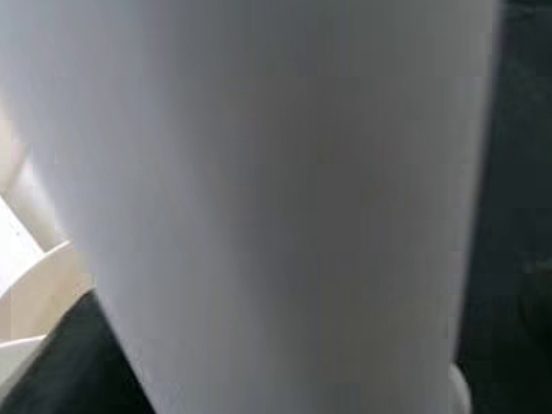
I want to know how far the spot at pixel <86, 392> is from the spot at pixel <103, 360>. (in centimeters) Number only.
0.4
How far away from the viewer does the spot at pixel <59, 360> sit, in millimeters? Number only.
64
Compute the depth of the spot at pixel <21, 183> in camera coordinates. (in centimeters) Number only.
22.5
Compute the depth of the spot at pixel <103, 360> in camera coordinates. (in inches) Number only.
2.5
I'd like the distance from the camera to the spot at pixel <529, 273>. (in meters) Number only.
0.092
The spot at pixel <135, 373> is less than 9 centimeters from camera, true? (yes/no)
yes
